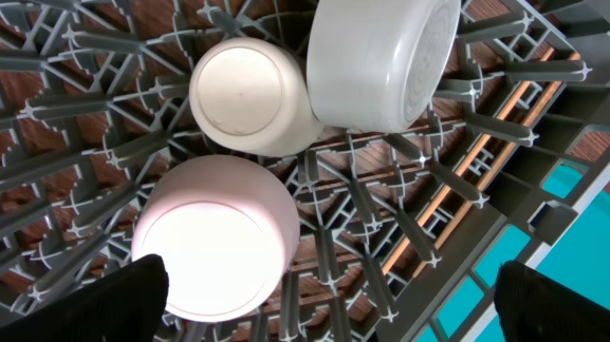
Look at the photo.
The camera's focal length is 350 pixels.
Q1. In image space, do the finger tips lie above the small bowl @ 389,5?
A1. no

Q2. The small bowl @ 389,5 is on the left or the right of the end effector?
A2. right

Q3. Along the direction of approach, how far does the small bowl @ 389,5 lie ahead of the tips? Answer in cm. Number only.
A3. 10.3

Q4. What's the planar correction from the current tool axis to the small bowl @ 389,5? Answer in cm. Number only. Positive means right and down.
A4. (2.7, -6.3)

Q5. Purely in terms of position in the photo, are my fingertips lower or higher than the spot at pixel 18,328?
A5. higher

